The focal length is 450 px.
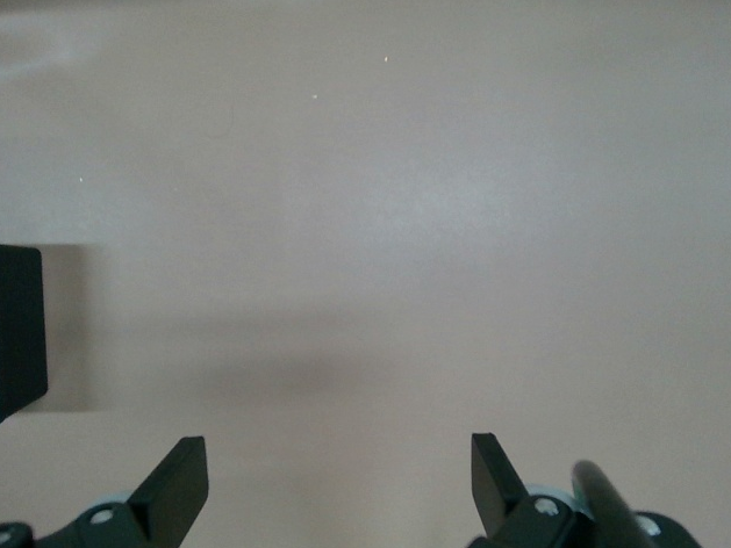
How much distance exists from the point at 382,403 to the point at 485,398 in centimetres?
15.1

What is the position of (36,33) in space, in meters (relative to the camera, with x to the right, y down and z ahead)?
(-0.471, -0.345, 0.646)

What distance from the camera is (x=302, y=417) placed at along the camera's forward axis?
2.185ft

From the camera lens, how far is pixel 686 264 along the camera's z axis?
647mm

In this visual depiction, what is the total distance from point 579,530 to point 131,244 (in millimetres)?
690

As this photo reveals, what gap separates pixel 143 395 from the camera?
669mm

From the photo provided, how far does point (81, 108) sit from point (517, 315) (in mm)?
701

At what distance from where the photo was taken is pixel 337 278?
0.66 metres

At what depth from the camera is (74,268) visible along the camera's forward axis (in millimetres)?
661

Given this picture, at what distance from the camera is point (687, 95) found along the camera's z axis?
63.5 centimetres

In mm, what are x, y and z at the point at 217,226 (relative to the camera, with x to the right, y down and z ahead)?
(-214, -68, 655)

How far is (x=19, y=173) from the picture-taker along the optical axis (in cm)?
65.6

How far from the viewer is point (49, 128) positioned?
25.67 inches

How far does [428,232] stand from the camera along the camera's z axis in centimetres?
65.1

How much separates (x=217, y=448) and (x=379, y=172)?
47.5cm

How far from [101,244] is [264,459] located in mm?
399

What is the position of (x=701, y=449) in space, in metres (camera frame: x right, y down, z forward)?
(0.502, 0.263, 0.660)

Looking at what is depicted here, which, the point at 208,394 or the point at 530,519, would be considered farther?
the point at 208,394

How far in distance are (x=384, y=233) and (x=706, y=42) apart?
0.53 meters

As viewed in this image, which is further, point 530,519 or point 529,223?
point 529,223
